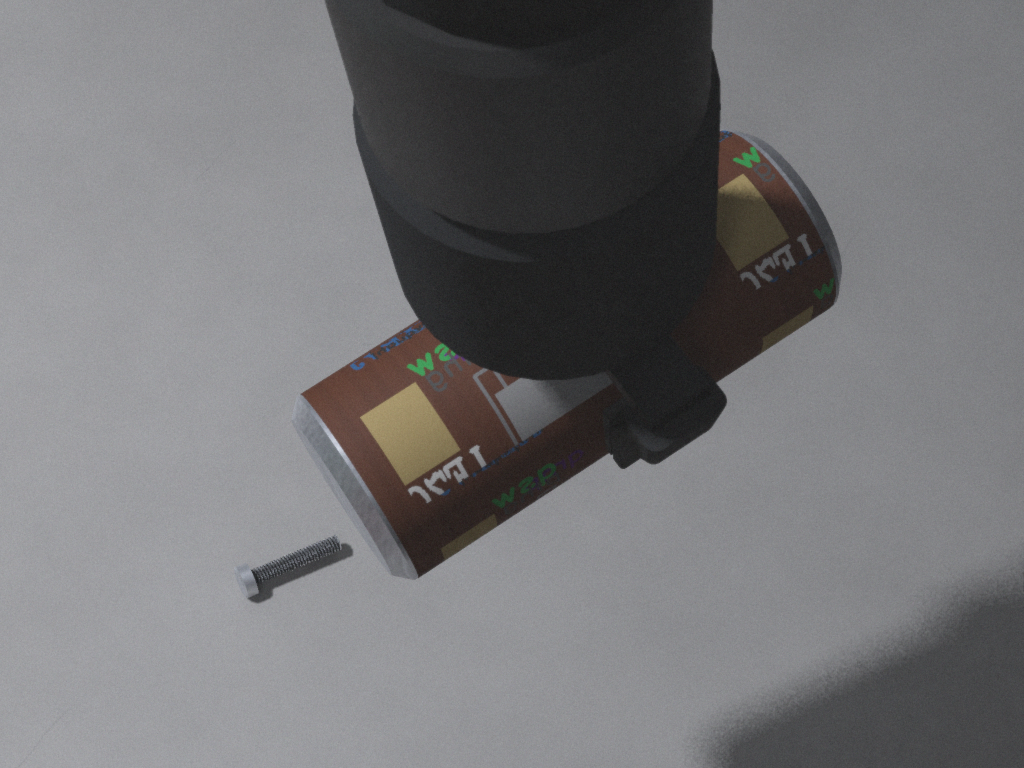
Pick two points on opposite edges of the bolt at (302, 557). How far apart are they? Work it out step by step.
Real size ~ 3.7 cm
Endpoints: (238, 583), (339, 543)
Size in pixels = sqrt((339 - 238)**2 + (583 - 543)**2) = 109 px
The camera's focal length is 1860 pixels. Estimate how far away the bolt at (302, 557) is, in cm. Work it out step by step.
Distance = focal length * real size / size in pixels = 1860 * 3.7 / 109 = 63.1 cm
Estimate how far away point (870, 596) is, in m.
0.649
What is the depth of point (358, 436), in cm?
43.0
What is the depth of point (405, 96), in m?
0.304
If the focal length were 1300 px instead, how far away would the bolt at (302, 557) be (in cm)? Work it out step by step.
Distance = focal length * real size / size in pixels = 1300 * 3.7 / 109 = 44.1 cm
